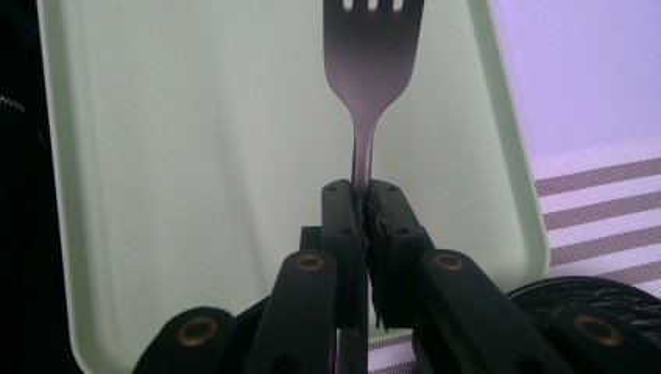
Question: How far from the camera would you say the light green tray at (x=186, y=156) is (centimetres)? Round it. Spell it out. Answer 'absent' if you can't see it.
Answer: twenty centimetres

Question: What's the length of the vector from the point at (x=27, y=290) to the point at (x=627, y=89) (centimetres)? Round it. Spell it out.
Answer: forty-one centimetres

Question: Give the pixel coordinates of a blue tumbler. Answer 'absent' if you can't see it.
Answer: absent

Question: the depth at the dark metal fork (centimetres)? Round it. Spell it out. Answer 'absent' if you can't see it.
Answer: ten centimetres

